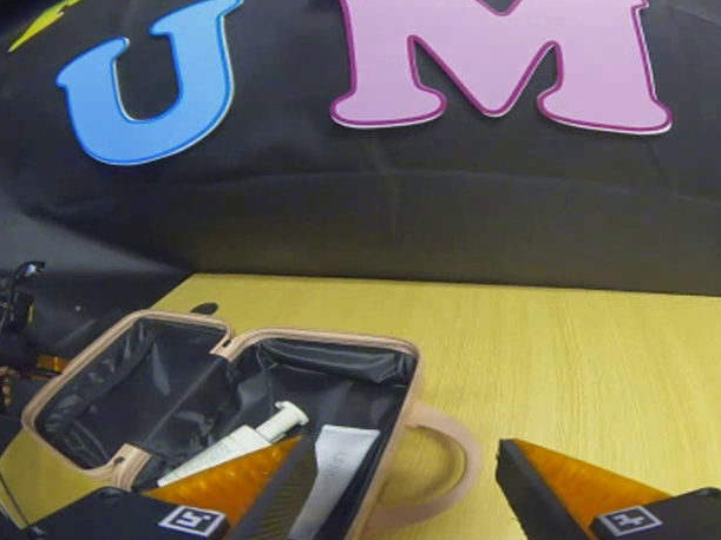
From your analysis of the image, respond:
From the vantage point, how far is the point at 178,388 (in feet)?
1.109

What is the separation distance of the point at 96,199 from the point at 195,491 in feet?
1.990

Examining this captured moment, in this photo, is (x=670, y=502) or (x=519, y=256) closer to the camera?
(x=670, y=502)

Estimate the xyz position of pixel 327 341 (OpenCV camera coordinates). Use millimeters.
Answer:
(-36, 85, 390)

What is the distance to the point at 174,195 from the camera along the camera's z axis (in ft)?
1.676

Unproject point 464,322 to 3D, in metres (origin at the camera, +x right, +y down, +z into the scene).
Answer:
(0.133, 0.075, 0.466)

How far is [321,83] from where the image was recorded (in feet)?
1.181

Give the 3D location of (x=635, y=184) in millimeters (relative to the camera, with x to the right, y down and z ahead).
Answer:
(309, -123, 340)

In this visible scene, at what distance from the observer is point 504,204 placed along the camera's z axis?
41.0cm

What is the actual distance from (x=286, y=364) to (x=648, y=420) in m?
0.406

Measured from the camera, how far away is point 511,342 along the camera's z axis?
41.9 cm

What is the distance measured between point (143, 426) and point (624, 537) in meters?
0.387

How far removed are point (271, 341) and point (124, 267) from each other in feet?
1.289

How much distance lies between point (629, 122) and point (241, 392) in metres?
0.537

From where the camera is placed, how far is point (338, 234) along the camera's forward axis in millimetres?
503

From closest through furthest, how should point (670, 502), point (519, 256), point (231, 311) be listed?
1. point (670, 502)
2. point (519, 256)
3. point (231, 311)

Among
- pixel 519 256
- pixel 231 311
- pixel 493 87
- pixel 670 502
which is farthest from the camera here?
pixel 231 311

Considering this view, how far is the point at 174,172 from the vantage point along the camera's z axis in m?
0.480

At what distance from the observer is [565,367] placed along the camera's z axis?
36.7 cm

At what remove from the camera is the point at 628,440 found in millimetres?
260

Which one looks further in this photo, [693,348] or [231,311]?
[231,311]

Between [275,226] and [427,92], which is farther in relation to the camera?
[275,226]

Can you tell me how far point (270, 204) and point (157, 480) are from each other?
39.6cm
